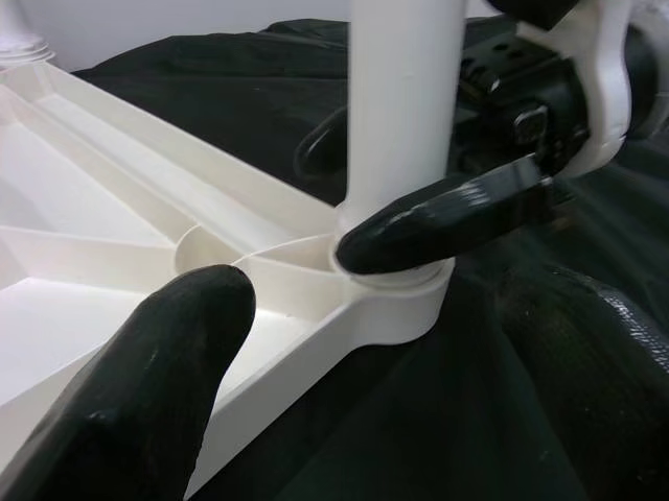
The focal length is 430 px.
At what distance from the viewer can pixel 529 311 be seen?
0.085 metres

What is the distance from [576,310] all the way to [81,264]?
206 millimetres

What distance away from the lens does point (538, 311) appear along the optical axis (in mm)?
82

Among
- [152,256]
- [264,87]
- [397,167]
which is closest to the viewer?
[397,167]

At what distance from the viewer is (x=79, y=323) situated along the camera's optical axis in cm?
18.8

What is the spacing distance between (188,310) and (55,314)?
0.156 m

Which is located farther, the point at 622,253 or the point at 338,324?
the point at 622,253

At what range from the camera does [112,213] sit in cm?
25.0

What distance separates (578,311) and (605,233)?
201 mm

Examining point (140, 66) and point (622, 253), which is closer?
point (622, 253)

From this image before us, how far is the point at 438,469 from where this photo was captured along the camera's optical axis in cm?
14.4

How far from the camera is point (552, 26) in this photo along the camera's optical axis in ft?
0.459

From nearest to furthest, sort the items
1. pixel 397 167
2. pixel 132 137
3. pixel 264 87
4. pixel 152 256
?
pixel 397 167, pixel 152 256, pixel 132 137, pixel 264 87

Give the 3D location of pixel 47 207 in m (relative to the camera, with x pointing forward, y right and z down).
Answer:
(0.250, -0.171, -0.024)

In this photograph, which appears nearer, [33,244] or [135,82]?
[33,244]

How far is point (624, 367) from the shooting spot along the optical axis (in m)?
0.062

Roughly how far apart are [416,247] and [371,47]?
0.210 feet

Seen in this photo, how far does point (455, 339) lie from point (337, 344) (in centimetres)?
5.4

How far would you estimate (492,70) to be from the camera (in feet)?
0.509

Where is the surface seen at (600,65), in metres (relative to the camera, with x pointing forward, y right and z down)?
(0.145, 0.090, -0.062)

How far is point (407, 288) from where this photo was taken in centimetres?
16.8

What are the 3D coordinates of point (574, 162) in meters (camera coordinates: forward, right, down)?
(0.168, 0.094, -0.034)

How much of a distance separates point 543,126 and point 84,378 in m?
0.154
